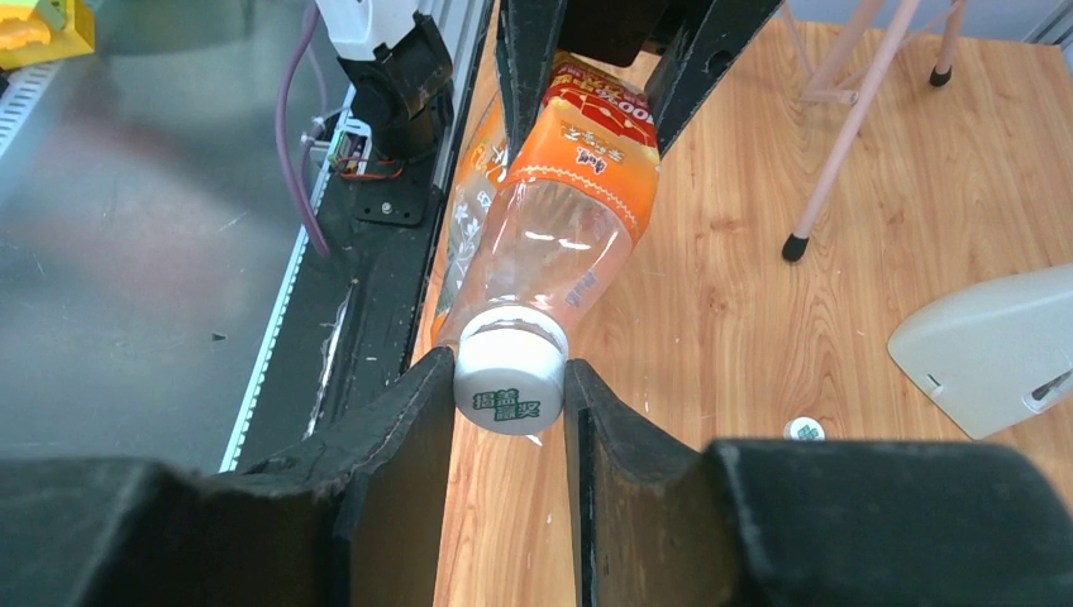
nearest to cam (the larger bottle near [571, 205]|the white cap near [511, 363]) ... white cap
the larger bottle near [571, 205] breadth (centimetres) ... 4.2
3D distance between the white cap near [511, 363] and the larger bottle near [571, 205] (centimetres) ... 5.3
